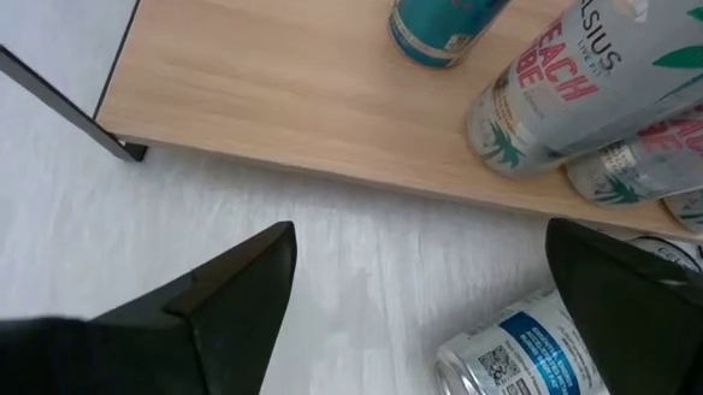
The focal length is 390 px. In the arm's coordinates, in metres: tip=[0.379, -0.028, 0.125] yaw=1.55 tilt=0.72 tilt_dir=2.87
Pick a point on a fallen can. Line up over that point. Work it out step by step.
Fallen can: pixel (542, 347)
Where the gripper would land: (352, 280)
Offset right in the image ≈ 0.088 m
Offset up in the image ≈ -0.034 m
Image right, in the arm's axes = (cos(yaw), sin(yaw)) = (cos(1.55), sin(1.55)) = (0.021, 1.000)
Image up, in the arm's axes = (-sin(yaw), cos(yaw)) = (-1.000, 0.021)
Move = offset right · image right + offset up · image up = 0.088 · (0.021, 1.000) + (-0.034) · (-1.000, 0.021) = (0.036, 0.087) m
New position = tip + move = (0.379, -0.028) + (0.036, 0.087) = (0.415, 0.059) m
Length of the move = √(0.036² + 0.087²) = 0.094 m
Lined up already (within 0.02 m)? 0.094 ≥ 0.02, so no
